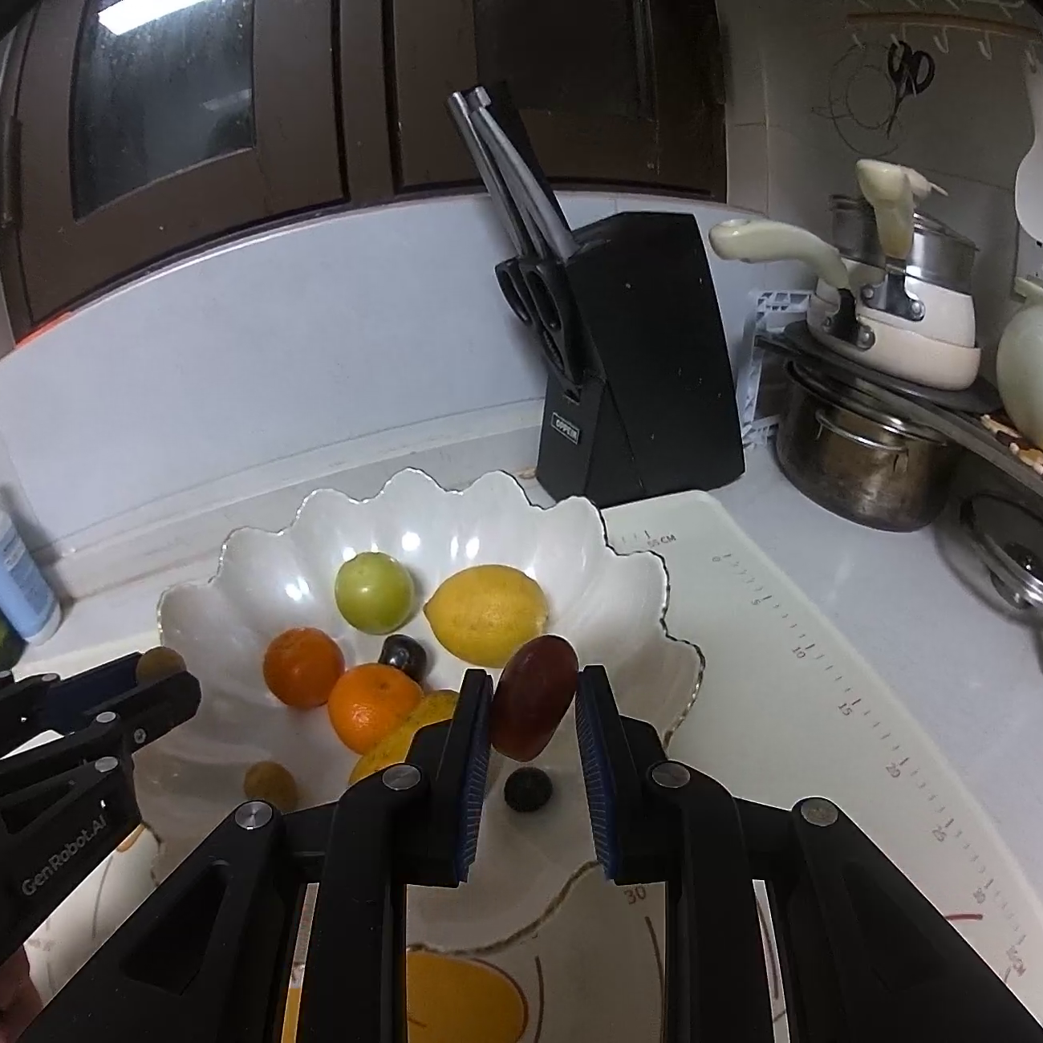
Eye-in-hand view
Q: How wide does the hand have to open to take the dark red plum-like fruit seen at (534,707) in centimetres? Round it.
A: Approximately 2 centimeters.
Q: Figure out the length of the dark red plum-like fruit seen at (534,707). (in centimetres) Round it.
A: That's around 3 centimeters.
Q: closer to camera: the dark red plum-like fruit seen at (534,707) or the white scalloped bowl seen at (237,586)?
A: The dark red plum-like fruit, I think.
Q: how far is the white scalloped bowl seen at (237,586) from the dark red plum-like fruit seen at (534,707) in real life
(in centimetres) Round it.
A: Approximately 24 centimeters.
